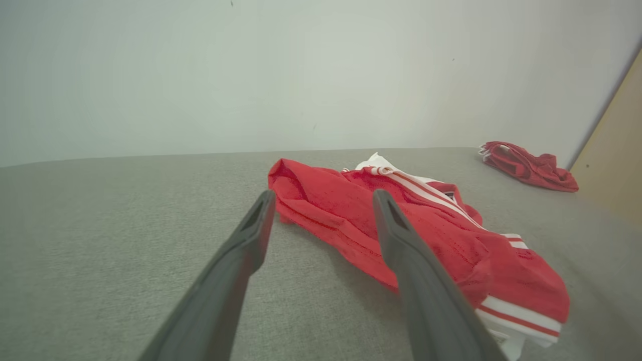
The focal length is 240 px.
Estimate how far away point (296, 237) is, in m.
0.243
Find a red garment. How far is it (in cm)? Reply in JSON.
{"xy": [533, 169], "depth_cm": 42.0}
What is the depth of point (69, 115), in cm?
45.0
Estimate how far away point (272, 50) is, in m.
0.512
